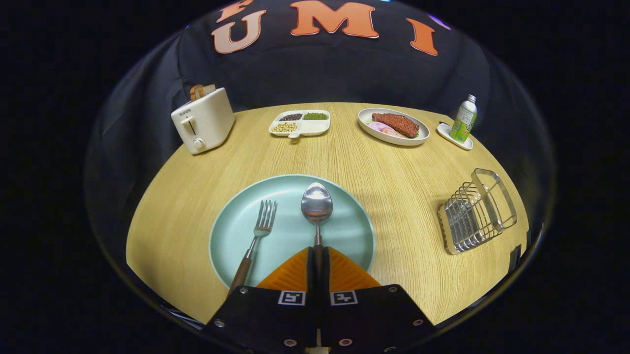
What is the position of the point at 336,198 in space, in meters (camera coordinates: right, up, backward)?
(0.025, -0.024, -0.222)

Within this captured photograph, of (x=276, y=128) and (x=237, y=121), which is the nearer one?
(x=276, y=128)

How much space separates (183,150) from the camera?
39.1cm

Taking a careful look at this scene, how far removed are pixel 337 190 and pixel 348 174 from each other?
0.072 meters

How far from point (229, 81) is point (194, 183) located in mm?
624

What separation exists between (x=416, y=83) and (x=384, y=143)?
551 mm

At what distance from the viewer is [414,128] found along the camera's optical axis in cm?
34.9

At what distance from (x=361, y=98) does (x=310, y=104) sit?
24.2 cm

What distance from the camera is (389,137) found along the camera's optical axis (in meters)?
0.320

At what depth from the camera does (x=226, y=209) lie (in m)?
0.193

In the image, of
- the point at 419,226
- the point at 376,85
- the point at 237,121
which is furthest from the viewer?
the point at 376,85

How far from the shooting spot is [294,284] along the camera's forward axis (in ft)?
0.264

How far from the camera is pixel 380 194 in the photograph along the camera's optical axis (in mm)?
243

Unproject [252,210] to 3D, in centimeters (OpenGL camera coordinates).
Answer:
(-9.6, -4.4, -21.9)

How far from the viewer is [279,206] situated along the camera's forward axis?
0.226 m

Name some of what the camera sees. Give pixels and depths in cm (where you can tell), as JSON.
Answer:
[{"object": "bottle", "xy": [465, 118]}, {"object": "pale green plate", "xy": [231, 241], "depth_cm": 18.2}, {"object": "wire cutlery holder", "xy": [476, 210]}, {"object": "spoon", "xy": [317, 204], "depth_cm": 18.7}, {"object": "small white saucer", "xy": [465, 145]}, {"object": "cream toaster", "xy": [202, 120], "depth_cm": 28.4}]

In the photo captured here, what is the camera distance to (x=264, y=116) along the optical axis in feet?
1.655

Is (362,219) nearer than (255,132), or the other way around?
(362,219)
